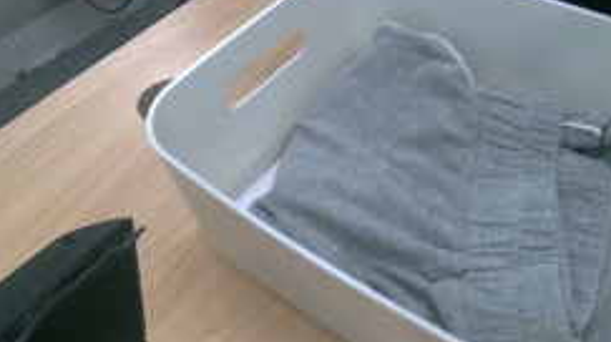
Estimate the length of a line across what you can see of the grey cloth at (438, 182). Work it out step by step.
Actual span: about 18.8 cm
Edge pixels: (310, 109), (605, 276)
Apparent span = sqrt((605 - 310)^2 + (276 - 109)^2) = 339 px
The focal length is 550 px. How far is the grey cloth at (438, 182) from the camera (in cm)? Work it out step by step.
Distance = focal length * actual span / apparent span = 550 * 18.8 / 339 = 30.5 cm
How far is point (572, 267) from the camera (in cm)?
26.7
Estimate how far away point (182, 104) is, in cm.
27.3
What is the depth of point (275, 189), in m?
0.297
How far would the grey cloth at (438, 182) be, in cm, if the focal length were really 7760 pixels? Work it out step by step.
Distance = focal length * actual span / apparent span = 7760 * 18.8 / 339 = 430.3 cm
